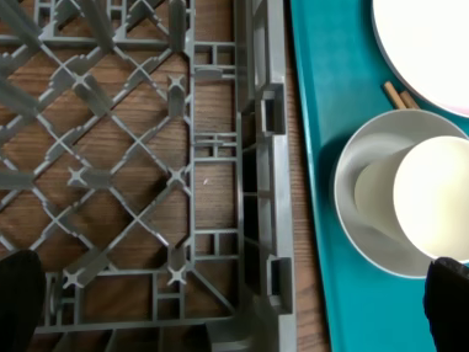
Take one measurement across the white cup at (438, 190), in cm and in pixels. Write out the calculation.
True span ≈ 7.5 cm
Edges: (411, 246), (463, 139)
Apparent span = √((463 − 411)² + (246 − 139)²) = 119 px
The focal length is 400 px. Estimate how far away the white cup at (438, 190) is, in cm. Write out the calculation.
Distance = focal length × true span ÷ apparent span = 400 × 7.5 ÷ 119 = 25.2 cm
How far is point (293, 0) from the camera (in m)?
0.336
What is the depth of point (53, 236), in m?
0.287
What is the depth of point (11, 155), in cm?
29.2
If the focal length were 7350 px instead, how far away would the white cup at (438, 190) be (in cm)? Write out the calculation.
Distance = focal length × true span ÷ apparent span = 7350 × 7.5 ÷ 119 = 463.2 cm
